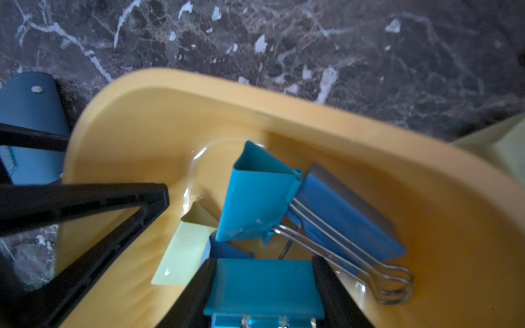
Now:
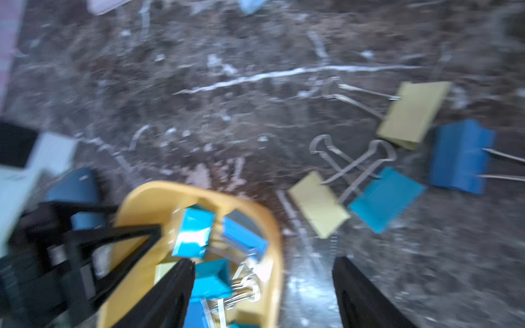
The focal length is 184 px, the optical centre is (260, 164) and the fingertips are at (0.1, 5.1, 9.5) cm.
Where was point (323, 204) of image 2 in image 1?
out of view
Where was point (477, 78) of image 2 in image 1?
out of view
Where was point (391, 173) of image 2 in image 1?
out of view
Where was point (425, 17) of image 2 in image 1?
out of view
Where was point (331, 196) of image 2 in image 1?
out of view
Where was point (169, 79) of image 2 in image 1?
out of view
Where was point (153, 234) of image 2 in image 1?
[149, 204]
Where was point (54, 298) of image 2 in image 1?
out of view
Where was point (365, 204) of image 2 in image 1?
out of view
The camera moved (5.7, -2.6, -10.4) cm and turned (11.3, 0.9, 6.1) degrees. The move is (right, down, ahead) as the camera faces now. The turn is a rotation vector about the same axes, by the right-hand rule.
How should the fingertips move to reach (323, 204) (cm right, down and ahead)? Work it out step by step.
Match in image 1: out of view, so can't triangulate
Estimated depth ≈ 17.2 cm
Right of the camera ≈ 5.8 cm
Down from the camera ≈ 3.5 cm
Offset = (right, down, depth) - fingertips = (5.8, 3.5, 17.2) - (0.1, 5.1, 9.5) = (5.7, -1.6, 7.7) cm
Between the fingers? no
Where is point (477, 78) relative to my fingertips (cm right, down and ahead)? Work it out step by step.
Match in image 1: out of view, so can't triangulate
Estimated depth ≈ 16.1 cm
Right of the camera ≈ 19.1 cm
Down from the camera ≈ -7.1 cm
Offset = (right, down, depth) - fingertips = (19.1, -7.1, 16.1) - (0.1, 5.1, 9.5) = (19.0, -12.2, 6.6) cm
Between the fingers? no
